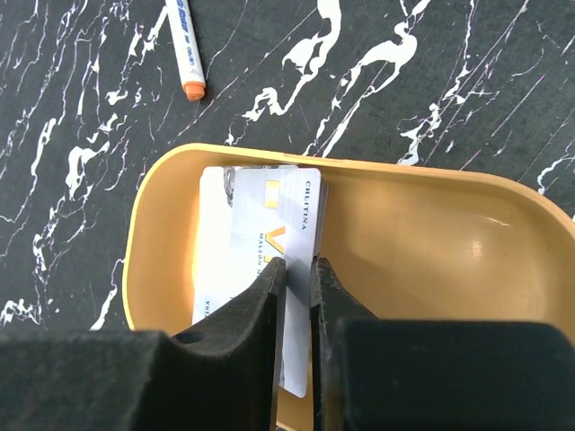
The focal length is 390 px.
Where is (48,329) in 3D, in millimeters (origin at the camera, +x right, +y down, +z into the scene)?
(-182, 87, 311)

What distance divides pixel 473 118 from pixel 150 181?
14.6 cm

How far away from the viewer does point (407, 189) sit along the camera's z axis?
6.16 inches

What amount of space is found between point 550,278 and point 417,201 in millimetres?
55

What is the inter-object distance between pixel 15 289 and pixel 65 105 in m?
0.159

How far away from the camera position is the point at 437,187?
0.477 ft

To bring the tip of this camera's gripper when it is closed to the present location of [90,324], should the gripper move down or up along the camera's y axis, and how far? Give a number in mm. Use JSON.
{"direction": "down", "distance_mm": 58}

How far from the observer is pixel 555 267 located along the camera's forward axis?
0.122 m

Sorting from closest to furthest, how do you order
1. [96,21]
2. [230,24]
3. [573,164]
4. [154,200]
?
[573,164], [154,200], [230,24], [96,21]

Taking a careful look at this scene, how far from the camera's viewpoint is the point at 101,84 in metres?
0.288

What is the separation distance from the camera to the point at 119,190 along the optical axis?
271 mm

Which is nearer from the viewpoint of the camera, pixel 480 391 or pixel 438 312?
pixel 480 391

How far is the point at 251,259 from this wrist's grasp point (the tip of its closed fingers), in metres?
0.030

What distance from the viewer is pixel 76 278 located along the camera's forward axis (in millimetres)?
294

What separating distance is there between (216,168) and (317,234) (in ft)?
0.195

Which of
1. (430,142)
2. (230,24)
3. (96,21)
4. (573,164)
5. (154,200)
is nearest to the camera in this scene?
(573,164)

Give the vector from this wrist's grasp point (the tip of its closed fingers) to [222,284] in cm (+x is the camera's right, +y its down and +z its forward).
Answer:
(-3.4, 1.2, 3.2)

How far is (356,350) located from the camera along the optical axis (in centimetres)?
3.2

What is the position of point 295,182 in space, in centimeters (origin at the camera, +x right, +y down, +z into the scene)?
(0.3, -1.3, 16.0)

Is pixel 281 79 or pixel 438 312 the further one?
pixel 281 79

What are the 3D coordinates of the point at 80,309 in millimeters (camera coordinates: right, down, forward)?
(-148, 67, 290)

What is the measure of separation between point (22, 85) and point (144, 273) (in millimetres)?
259

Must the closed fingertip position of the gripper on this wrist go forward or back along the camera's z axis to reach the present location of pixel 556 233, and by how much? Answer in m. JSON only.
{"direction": "back", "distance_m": 0.039}

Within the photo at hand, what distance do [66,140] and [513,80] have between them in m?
0.303

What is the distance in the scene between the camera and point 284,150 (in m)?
0.200

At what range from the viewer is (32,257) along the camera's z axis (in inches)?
12.94
